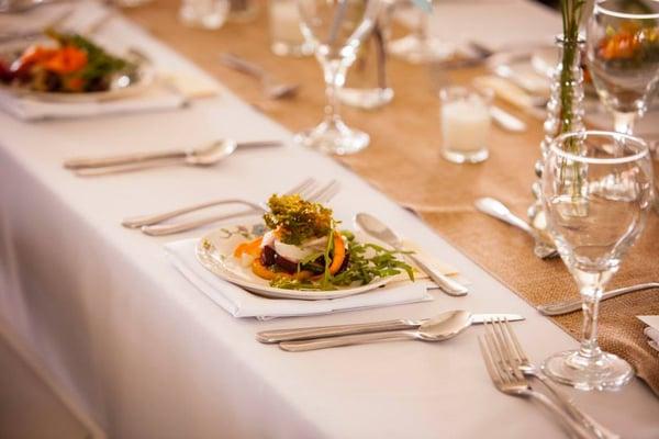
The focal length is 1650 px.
Question: Distance between the silver knife at pixel <364, 327> and the wine glass at pixel <593, 234> please
Measure in metres.
Answer: 0.21 metres

Question: Find which of the glass vase at pixel <560, 114> and the wine glass at pixel <593, 234> lies farther from the camera.
Answer: The glass vase

Question: How far is the dessert spoon at pixel <422, 334> from me, looking through this camera? Measure in metres.
Answer: 1.30 metres

